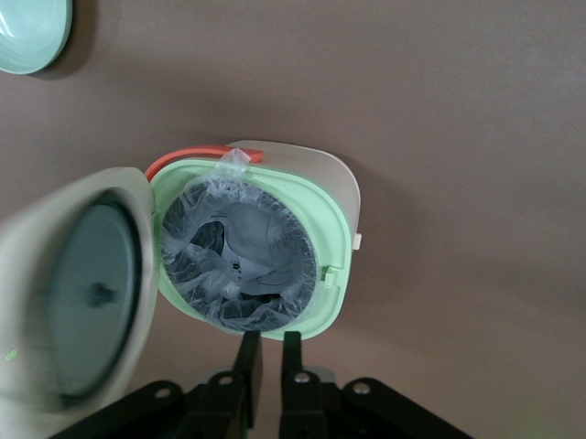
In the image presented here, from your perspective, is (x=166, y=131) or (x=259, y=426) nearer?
(x=166, y=131)

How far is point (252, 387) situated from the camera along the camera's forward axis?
0.13 m

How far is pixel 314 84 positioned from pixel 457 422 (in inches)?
19.87

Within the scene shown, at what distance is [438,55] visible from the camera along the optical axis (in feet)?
1.15

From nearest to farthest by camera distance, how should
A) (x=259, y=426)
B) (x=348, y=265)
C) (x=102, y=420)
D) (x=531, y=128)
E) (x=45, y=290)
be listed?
(x=102, y=420), (x=45, y=290), (x=348, y=265), (x=531, y=128), (x=259, y=426)

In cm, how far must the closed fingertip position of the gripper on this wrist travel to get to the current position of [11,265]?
13.7

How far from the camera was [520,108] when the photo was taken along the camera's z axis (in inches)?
13.75

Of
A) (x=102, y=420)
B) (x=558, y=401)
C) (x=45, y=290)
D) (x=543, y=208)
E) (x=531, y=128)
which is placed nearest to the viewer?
(x=102, y=420)

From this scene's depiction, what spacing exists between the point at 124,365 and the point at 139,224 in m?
0.12

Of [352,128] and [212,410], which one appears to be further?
[352,128]

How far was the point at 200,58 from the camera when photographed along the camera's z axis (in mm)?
416

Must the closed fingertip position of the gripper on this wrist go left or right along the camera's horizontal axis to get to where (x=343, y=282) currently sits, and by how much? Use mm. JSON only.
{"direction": "right", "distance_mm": 48}

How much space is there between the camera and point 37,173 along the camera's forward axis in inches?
21.52

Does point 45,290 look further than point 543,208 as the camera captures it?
No

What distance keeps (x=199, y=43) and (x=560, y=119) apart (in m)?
0.40

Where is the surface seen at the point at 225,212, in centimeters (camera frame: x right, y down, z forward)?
(-5.9, -0.6, 29.1)

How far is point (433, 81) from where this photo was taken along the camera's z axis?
361mm

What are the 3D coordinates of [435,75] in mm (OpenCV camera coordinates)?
(141, -148, 358)

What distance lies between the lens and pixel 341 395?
10.5 cm

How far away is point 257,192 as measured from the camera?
26.8 centimetres

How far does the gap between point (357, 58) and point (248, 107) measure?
13.7 centimetres

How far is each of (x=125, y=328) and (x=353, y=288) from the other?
11.05 inches

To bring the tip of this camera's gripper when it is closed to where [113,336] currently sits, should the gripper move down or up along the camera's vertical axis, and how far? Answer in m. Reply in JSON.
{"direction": "down", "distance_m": 0.041}

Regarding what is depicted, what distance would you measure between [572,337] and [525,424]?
15.2 cm

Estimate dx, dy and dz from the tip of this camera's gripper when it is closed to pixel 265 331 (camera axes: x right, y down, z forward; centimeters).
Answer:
(-1.8, 4.5, 15.6)

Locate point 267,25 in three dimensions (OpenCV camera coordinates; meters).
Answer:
(-0.032, -0.214, 0.383)

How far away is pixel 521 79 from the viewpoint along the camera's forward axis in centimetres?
34.0
